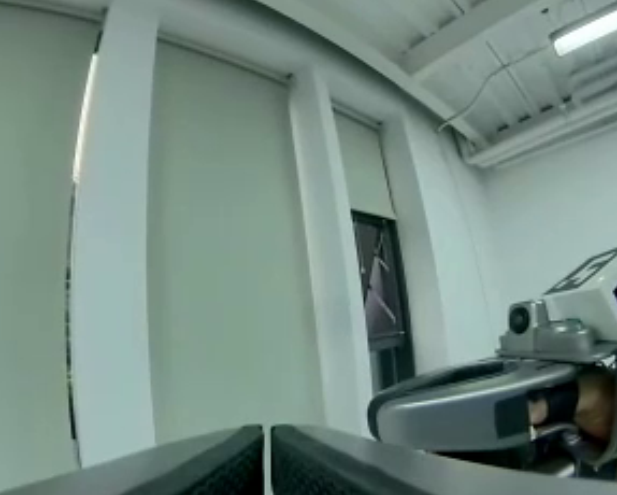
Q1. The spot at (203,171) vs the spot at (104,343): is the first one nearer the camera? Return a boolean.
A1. false

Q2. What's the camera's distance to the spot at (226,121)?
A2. Looks like 138 centimeters.

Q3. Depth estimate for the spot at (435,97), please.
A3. Looks like 223 centimeters.

